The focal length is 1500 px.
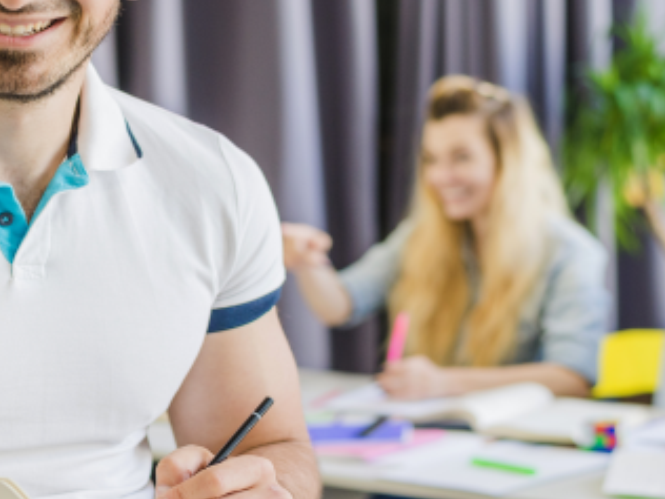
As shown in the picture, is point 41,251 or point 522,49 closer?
point 41,251

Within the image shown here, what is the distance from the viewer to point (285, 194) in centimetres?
402

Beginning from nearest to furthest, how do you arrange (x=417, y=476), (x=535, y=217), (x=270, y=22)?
1. (x=417, y=476)
2. (x=535, y=217)
3. (x=270, y=22)

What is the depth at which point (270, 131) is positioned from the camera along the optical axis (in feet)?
13.1

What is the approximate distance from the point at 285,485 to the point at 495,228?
166 centimetres

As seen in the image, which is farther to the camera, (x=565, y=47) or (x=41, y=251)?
(x=565, y=47)

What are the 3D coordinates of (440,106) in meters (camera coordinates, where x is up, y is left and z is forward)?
(0.30, -0.23, 3.18)

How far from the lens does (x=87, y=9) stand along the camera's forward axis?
1.37 metres

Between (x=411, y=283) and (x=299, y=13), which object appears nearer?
(x=411, y=283)

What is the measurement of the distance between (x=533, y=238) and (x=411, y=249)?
0.93 feet

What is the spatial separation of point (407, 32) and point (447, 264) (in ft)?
4.63

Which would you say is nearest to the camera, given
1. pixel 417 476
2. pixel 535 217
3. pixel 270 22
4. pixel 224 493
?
pixel 224 493

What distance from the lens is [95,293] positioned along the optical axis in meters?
1.37

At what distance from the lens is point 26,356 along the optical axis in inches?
52.0

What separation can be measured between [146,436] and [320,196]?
262 centimetres

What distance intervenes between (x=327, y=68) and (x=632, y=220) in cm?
100

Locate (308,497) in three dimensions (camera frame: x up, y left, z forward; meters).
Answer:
(-0.25, 0.02, 1.49)

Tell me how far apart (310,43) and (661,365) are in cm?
140

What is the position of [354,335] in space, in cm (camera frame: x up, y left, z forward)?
(-25, -6, 440)

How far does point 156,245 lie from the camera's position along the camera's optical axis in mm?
1420

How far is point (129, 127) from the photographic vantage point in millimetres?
1491

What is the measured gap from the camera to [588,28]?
4341 mm

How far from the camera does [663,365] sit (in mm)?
3184
